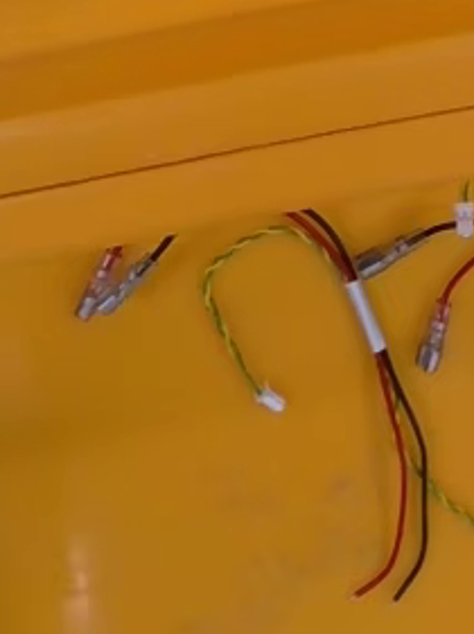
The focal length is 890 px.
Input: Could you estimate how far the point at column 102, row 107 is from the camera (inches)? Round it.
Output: 7 in.
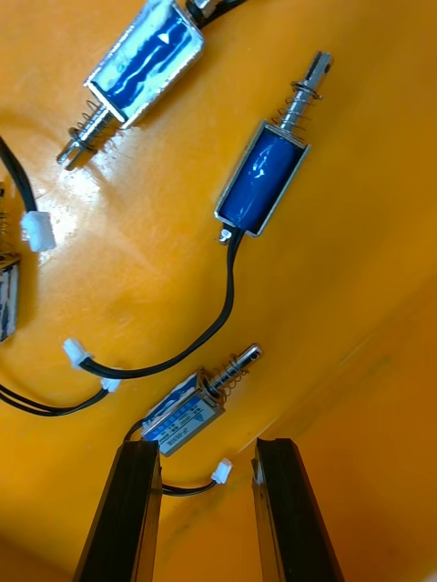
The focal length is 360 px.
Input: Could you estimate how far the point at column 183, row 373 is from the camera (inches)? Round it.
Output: 5 in.
